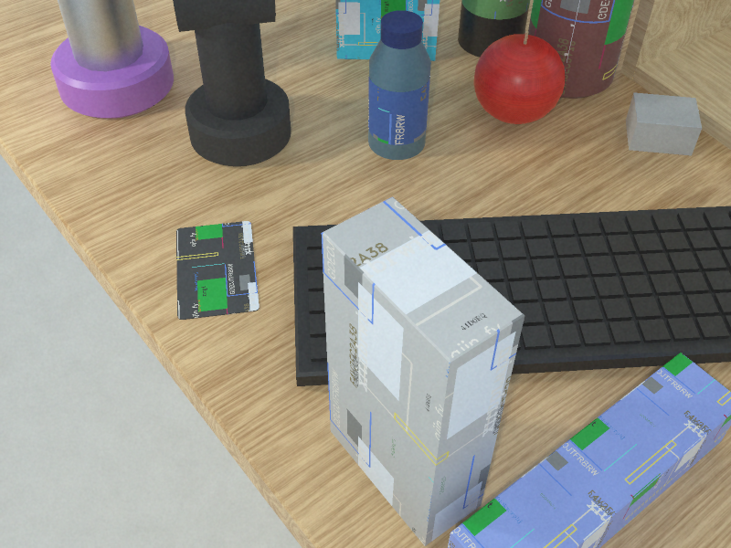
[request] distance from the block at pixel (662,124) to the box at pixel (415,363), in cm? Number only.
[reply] 39.5
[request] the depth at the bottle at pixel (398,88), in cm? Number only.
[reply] 61.7
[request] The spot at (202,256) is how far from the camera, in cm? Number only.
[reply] 59.6
